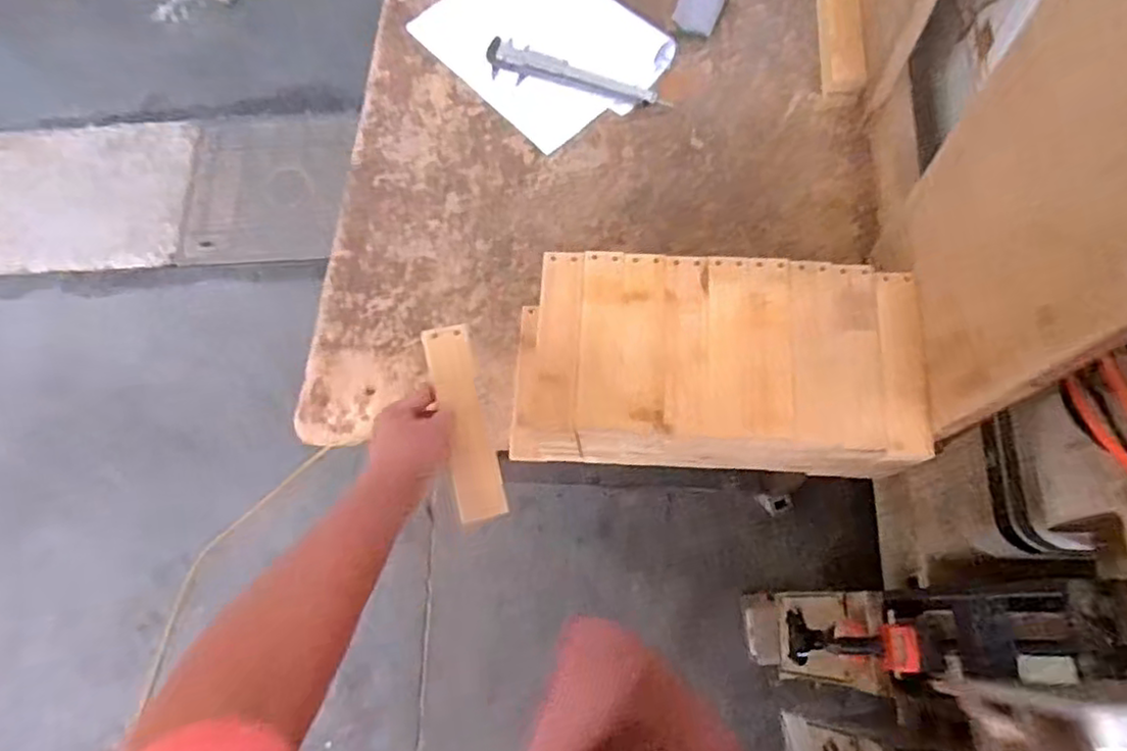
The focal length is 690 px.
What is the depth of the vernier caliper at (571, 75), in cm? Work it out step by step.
Opposite edges: (488, 48), (659, 104)
Real size: about 24.7 cm
Apparent size = sqrt((659 - 488)^2 + (104 - 48)^2) = 180 px
Distance from the camera = focal length * real size / apparent size = 690 * 24.7 / 180 = 94.7 cm
